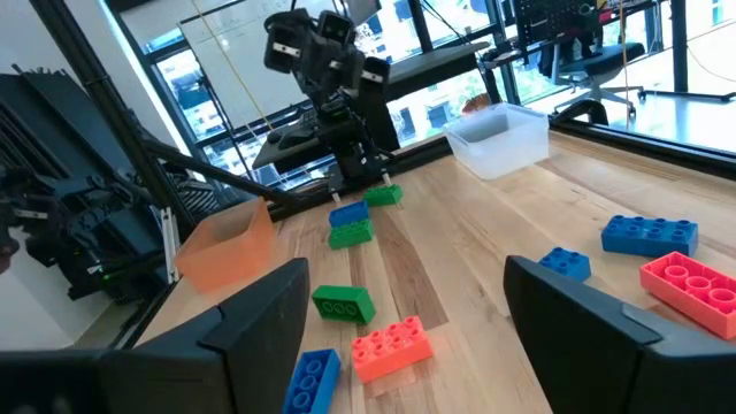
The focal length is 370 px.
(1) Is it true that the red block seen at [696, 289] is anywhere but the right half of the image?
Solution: no
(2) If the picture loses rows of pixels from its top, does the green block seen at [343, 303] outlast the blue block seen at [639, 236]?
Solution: yes
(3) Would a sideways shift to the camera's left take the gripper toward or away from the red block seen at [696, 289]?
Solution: away from
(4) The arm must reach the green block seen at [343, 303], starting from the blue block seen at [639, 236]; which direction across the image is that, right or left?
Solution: left
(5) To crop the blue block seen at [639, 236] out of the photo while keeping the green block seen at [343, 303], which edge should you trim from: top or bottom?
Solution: top
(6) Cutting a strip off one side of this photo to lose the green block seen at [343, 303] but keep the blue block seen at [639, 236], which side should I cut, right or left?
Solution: left
